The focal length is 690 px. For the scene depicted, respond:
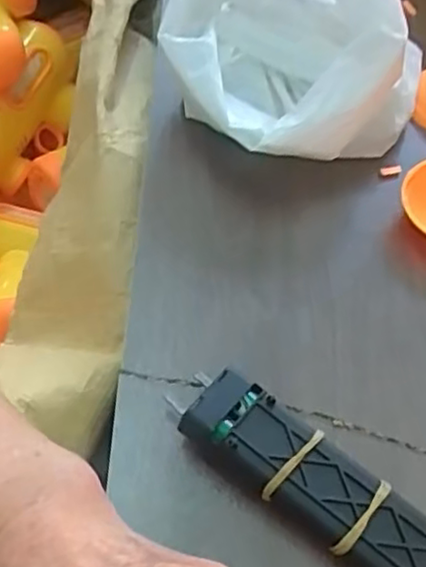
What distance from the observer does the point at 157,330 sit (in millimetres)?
309

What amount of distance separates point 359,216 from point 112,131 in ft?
0.460

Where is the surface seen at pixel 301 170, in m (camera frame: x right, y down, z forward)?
(0.045, -0.057, 0.374)

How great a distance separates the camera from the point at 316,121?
0.340 meters

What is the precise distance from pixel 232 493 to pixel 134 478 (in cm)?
4.0

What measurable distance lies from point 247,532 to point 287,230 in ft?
0.501

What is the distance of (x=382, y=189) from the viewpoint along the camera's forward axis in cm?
37.3

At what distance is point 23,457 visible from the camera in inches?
9.13

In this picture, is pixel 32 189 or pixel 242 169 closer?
pixel 242 169

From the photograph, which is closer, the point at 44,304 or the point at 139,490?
the point at 139,490

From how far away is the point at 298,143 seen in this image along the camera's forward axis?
34.0 cm

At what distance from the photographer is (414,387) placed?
0.299 m

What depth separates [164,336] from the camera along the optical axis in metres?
0.307

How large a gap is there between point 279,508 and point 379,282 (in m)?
0.123

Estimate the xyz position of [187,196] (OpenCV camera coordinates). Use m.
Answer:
(-0.013, -0.043, 0.358)

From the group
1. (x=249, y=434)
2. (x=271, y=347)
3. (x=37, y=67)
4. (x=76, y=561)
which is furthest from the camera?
(x=37, y=67)

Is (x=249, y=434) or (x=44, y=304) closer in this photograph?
(x=249, y=434)

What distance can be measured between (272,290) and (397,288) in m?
0.058

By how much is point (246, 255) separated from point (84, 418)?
0.111m

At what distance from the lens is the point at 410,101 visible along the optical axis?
393 mm

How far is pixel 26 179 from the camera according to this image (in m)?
0.542

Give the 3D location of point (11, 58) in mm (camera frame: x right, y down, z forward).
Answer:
(-144, -157, 509)

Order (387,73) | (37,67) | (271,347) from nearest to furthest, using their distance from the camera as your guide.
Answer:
1. (271,347)
2. (387,73)
3. (37,67)
